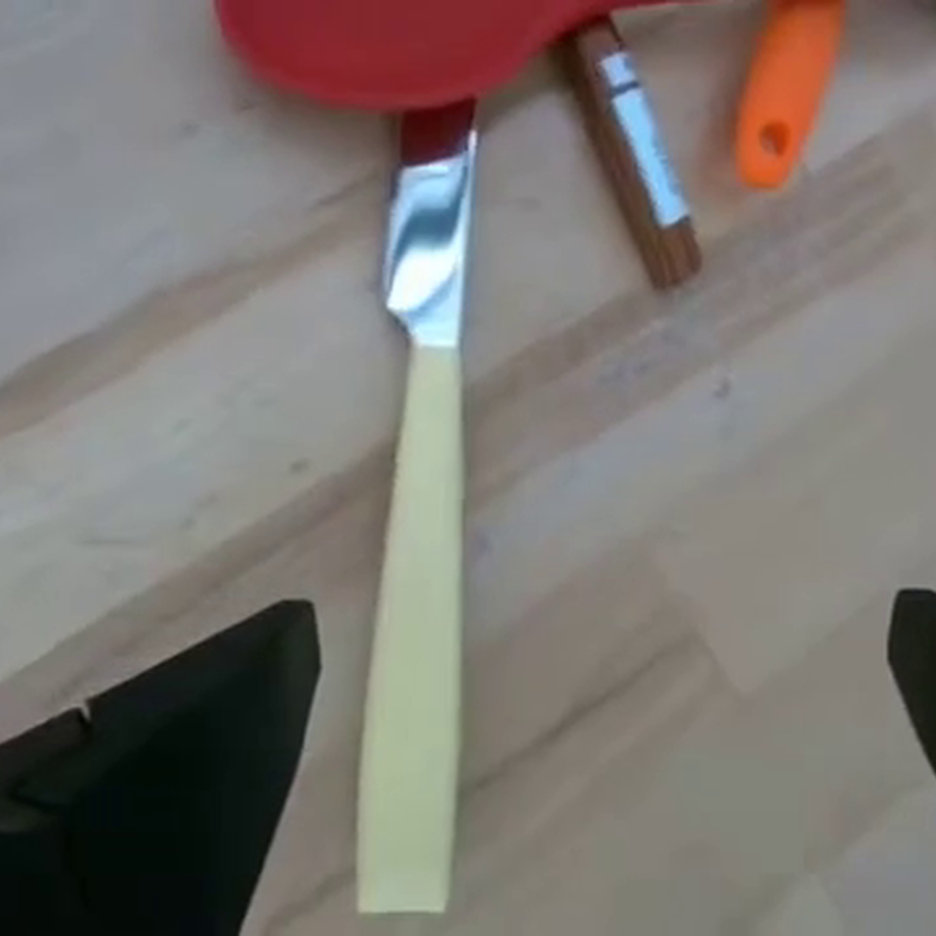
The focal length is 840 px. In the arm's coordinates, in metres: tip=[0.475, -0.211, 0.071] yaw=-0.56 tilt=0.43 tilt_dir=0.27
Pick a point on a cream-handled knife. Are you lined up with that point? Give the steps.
Cream-handled knife: pixel (414, 549)
Spot straight below the gripper: (473, 557)
Gap right in the image ~ -0.014 m
Gap up in the image ~ 0.003 m
Image right, in the arm's axes = (cos(yaw), sin(yaw)) = (cos(-0.56), sin(-0.56)) = (0.847, -0.531)
Image up, in the arm's axes = (-sin(yaw), cos(yaw)) = (0.531, 0.847)
Move = gap right * image right + gap up * image up = -0.014 * (0.847, -0.531) + 0.003 * (0.531, 0.847) = (-0.010, 0.010) m
New position = tip + move = (0.475, -0.211) + (-0.010, 0.010) = (0.465, -0.201) m
Distance to move = sqrt((-0.010)**2 + 0.010**2) = 0.014 m
Lined up (within 0.02 m)? 0.014 < 0.02, so yes
